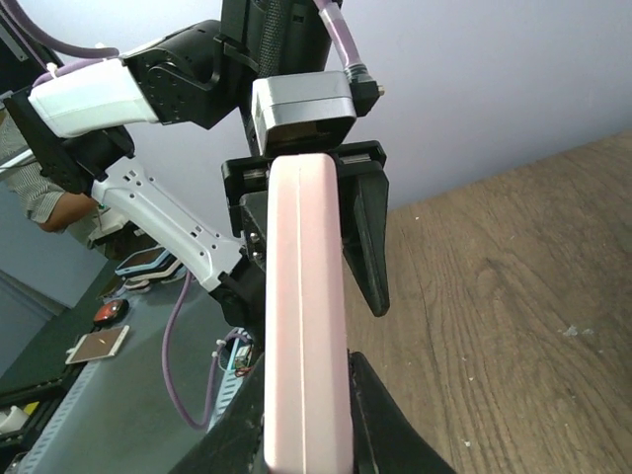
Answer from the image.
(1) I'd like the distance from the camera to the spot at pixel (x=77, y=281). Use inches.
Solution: 129.8
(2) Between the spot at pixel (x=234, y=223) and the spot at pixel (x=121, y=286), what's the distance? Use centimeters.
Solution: 84.6
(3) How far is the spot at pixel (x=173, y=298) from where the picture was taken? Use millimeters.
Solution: 841
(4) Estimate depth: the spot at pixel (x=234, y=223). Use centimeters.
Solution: 25.2
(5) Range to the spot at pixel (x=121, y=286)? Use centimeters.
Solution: 96.6
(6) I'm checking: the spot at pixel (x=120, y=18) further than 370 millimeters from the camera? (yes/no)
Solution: Yes.
